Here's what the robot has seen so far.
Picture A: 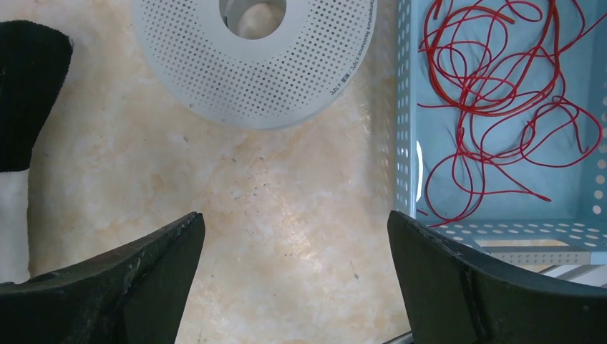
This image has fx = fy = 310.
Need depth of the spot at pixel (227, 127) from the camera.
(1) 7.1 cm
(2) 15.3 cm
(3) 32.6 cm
(3) 32.6 cm
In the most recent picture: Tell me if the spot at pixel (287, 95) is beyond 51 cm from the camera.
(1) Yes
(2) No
(2) No
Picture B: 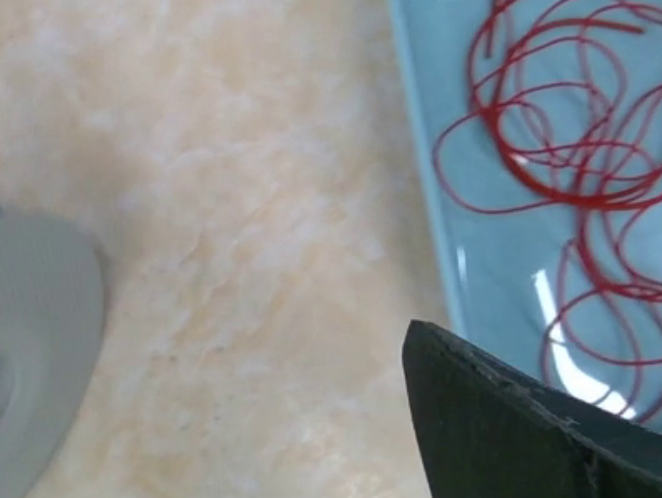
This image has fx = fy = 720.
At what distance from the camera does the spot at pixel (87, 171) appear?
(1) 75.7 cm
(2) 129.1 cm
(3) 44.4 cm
(3) 44.4 cm
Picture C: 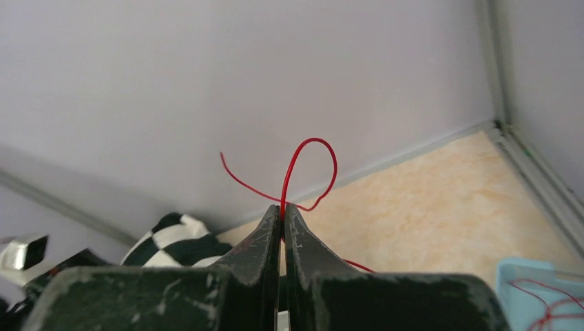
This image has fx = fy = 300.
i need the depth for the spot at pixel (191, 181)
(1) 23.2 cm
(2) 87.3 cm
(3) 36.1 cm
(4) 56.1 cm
(2) 87.3 cm
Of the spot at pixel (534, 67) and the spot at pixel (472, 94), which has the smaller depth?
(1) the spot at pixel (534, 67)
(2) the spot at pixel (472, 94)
(1) the spot at pixel (534, 67)
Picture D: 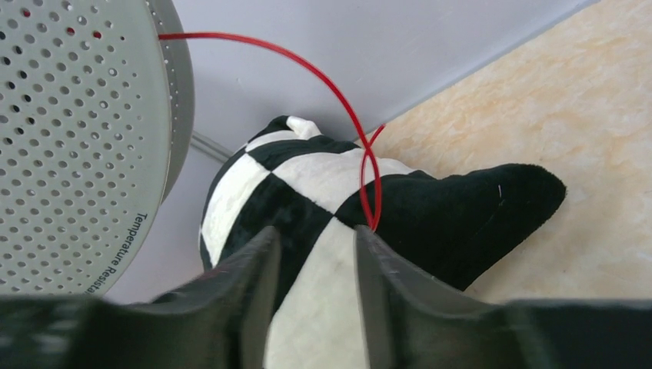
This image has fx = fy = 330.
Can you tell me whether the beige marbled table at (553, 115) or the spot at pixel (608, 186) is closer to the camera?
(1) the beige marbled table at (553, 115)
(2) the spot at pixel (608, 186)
(2) the spot at pixel (608, 186)
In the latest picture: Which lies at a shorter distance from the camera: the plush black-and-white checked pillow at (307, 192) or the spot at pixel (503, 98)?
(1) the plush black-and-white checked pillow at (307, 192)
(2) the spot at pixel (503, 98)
(1) the plush black-and-white checked pillow at (307, 192)
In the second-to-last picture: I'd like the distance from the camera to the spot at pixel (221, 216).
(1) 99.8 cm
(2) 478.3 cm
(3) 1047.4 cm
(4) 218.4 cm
(1) 99.8 cm
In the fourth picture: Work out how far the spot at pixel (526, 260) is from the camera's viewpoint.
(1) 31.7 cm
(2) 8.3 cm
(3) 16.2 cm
(1) 31.7 cm
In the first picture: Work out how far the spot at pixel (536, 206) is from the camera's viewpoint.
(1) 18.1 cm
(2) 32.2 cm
(2) 32.2 cm
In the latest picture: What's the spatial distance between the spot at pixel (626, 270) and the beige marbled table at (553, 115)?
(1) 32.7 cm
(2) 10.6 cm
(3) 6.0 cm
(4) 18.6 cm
(4) 18.6 cm
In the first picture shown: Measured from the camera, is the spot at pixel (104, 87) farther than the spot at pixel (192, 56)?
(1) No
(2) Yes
(2) Yes
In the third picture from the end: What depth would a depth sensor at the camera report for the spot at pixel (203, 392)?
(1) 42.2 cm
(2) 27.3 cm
(1) 42.2 cm
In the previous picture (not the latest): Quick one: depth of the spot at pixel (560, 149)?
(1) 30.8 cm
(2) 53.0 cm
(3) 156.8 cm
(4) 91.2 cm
(2) 53.0 cm
